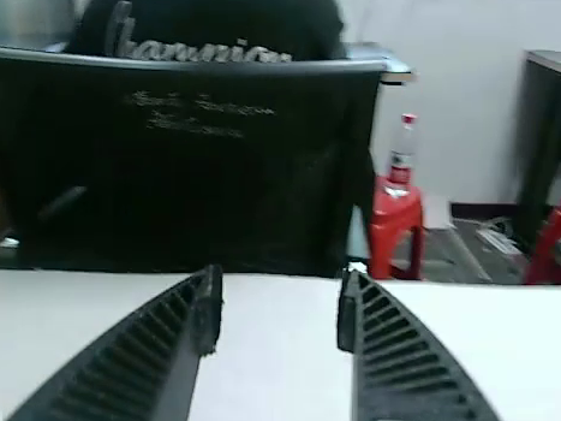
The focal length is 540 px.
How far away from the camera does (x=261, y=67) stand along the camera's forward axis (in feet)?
1.629

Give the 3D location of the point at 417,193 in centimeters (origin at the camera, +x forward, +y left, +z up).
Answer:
(139.4, -34.8, 4.5)

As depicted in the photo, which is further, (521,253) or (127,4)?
(521,253)

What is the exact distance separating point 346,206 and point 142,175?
0.237m

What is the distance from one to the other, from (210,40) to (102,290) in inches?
16.15

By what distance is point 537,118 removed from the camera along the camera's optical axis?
1868mm

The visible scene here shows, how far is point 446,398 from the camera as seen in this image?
8.6 cm

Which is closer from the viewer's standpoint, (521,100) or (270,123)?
(270,123)

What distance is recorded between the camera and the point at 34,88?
0.527m

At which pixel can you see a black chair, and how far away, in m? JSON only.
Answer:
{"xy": [177, 148], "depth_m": 0.565}

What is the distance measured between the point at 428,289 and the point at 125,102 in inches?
13.20

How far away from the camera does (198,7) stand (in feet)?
2.402

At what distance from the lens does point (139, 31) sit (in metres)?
0.740

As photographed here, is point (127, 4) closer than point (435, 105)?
Yes

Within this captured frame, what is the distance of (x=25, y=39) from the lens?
142.5 cm

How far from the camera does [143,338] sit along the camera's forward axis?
103 mm

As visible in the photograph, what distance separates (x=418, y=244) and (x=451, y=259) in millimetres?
399

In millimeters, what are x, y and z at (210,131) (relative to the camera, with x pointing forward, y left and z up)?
(551, 72, 81)
